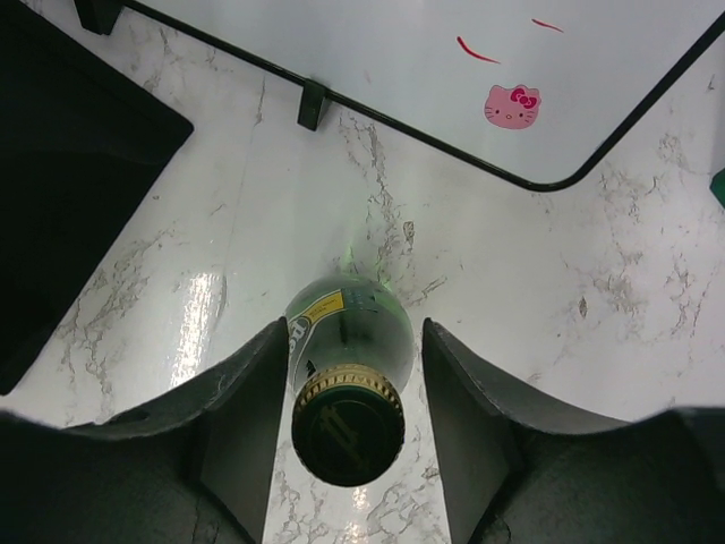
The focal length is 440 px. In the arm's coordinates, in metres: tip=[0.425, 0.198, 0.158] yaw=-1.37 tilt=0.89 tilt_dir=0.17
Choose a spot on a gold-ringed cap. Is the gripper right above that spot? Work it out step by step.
Gold-ringed cap: at (347, 426)
Where the gripper would land: (354, 333)
Error right in the image ≈ -0.002 m
Error up in the image ≈ -0.017 m
Image right, in the arm's axes = (cos(yaw), sin(yaw)) = (cos(-1.37), sin(-1.37)) = (0.199, -0.980)
Image up, in the arm's axes = (-sin(yaw), cos(yaw)) = (0.980, 0.199)
Move = error right × image right + error up × image up = -0.002 × (0.199, -0.980) + (-0.017) × (0.980, 0.199) = (-0.017, -0.001) m
New position = tip + move = (0.425, 0.198) + (-0.017, -0.001) = (0.408, 0.197) m
Length of the move = √((-0.017)² + (-0.001)²) = 0.017 m
Lined up (within 0.02 m)? 0.017 < 0.02, so yes
